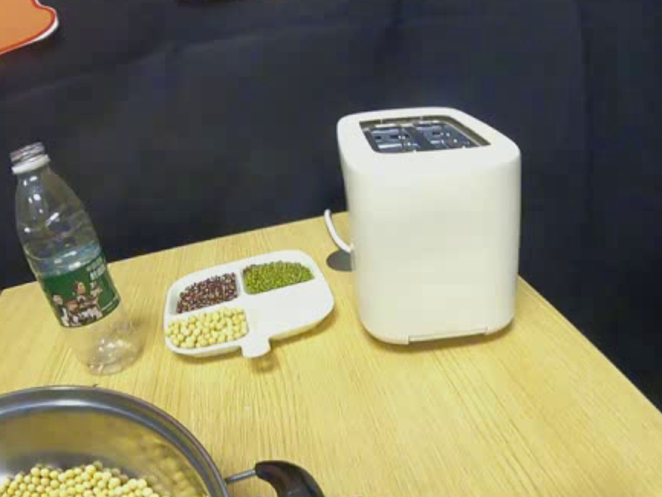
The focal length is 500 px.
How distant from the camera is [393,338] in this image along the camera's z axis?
362 mm

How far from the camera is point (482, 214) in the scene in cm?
31.1

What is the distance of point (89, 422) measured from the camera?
0.259 metres

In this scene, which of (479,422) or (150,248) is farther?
(150,248)

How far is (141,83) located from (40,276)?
37.8 centimetres

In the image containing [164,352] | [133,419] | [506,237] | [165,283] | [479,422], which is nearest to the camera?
[133,419]

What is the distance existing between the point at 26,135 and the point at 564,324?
2.280ft

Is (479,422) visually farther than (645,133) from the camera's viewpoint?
No

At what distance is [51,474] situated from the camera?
0.829ft

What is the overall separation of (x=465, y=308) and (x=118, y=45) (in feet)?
1.850

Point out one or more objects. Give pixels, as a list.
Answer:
- water bottle [63, 254]

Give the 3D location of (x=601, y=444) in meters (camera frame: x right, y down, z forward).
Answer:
(0.174, 0.133, 0.251)

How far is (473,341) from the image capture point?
367 mm

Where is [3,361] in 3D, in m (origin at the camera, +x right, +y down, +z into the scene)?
(-0.349, 0.129, 0.425)

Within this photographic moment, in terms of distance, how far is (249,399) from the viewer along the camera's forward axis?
0.340 m

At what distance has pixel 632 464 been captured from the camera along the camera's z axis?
23.0cm

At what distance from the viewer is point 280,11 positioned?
59.4 cm

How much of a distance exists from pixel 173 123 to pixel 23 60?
0.803 feet
